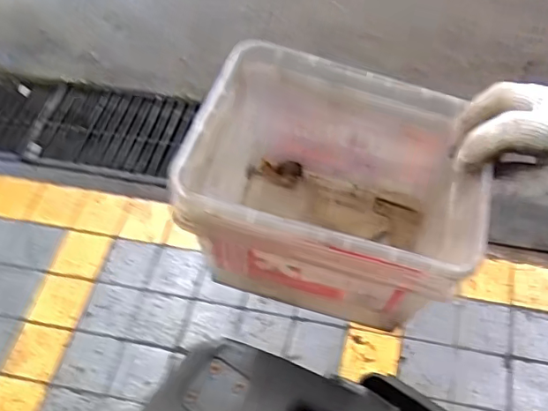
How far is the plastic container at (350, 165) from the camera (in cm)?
40.4
